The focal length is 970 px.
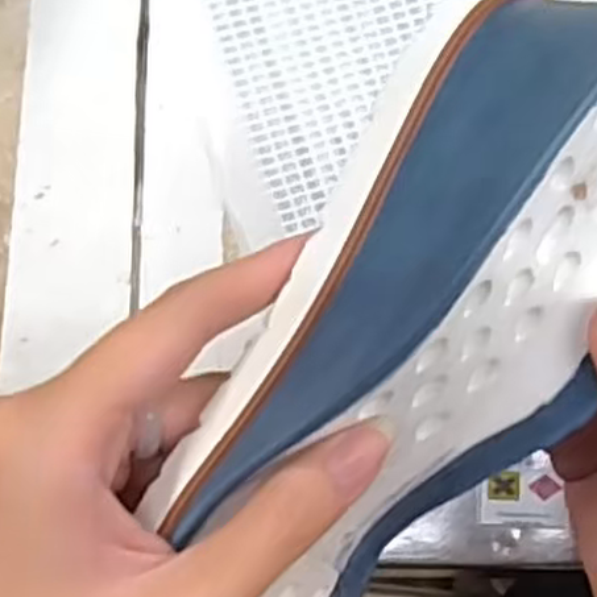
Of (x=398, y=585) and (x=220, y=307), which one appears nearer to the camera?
(x=220, y=307)

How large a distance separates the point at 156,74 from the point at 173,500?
225mm

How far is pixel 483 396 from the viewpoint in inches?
9.66

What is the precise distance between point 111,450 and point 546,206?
0.361 ft

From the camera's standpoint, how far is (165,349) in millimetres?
216

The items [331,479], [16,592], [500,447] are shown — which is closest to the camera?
[16,592]

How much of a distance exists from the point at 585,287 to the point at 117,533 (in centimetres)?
12.7

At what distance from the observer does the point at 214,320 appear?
226 mm

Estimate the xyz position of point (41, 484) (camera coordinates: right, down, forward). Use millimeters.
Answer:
(-52, 38, 197)

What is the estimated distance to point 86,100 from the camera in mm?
399

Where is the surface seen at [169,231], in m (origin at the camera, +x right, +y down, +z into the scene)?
(-0.051, -0.027, 0.390)

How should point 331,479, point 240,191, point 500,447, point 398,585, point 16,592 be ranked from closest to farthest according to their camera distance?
point 16,592 → point 331,479 → point 500,447 → point 240,191 → point 398,585

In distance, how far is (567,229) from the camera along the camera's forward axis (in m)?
0.228

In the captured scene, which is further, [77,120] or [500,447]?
[77,120]

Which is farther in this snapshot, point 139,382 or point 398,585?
point 398,585

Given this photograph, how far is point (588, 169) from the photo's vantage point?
0.220 metres

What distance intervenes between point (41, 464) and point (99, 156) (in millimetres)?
220

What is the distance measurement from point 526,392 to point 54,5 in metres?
0.265

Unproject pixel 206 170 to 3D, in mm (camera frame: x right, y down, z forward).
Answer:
(-37, -51, 393)

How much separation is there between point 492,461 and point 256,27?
22.5 centimetres

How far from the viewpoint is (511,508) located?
399 mm

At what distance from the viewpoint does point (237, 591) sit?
0.208 meters

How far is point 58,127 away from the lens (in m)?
0.397
